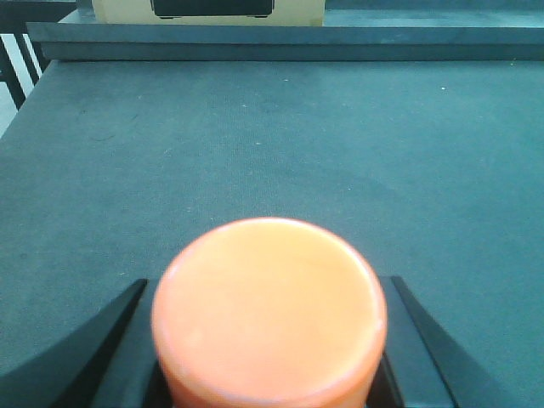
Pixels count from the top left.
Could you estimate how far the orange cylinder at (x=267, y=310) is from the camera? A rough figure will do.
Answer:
8 centimeters.
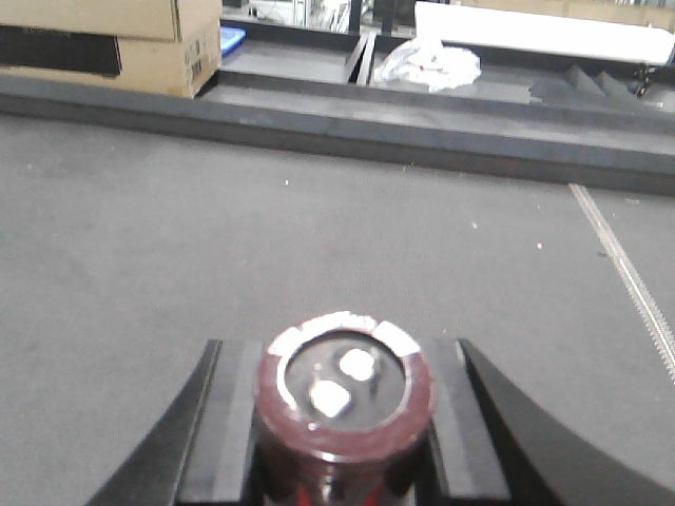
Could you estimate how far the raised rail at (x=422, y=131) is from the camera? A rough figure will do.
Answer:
88 centimeters.
